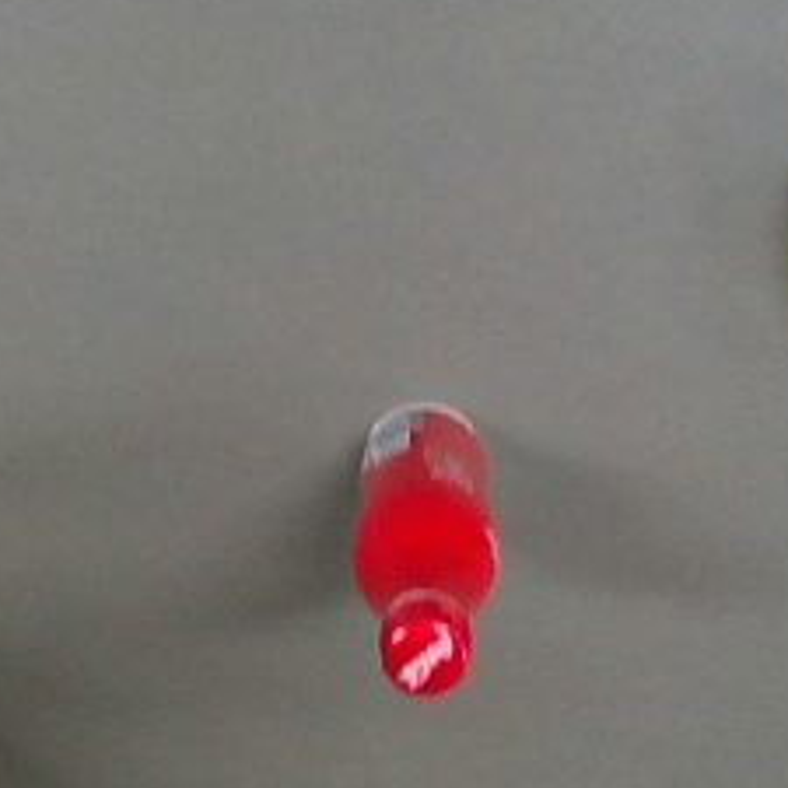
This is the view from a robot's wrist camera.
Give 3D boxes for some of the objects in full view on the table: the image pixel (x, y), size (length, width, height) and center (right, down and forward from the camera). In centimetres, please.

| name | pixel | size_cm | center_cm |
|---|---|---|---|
| red bottle | [425, 541] | [4.6, 4.1, 18.7] | [1.2, 4.4, 48.8] |

